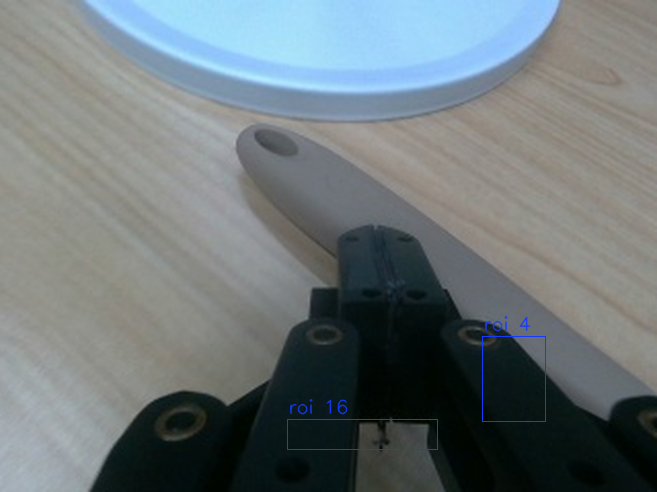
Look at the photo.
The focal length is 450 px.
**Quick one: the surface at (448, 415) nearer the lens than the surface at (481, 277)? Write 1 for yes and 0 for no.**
1

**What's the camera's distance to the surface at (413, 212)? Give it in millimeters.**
107 millimeters.

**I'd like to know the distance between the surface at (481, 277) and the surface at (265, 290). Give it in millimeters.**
54 millimeters.

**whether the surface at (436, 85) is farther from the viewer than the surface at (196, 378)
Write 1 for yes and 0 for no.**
1

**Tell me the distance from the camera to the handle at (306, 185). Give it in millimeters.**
103 millimeters.

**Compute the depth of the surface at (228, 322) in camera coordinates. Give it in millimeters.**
112 millimeters.

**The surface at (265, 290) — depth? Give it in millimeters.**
118 millimeters.

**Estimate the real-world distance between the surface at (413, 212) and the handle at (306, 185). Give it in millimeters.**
26 millimeters.

